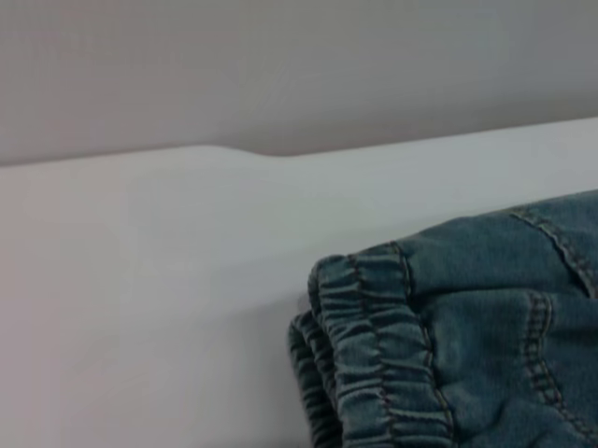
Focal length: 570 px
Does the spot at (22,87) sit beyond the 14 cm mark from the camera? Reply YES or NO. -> YES
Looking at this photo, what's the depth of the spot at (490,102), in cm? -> The spot at (490,102) is at a depth of 43 cm.
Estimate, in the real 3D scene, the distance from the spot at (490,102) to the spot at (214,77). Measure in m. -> A straight line from the spot at (490,102) to the spot at (214,77) would be 0.21 m long.
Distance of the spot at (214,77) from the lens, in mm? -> In this image, the depth of the spot at (214,77) is roughly 351 mm.
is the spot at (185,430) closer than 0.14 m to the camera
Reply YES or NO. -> NO
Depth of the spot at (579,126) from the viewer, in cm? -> The distance from the camera to the spot at (579,126) is 42 cm.
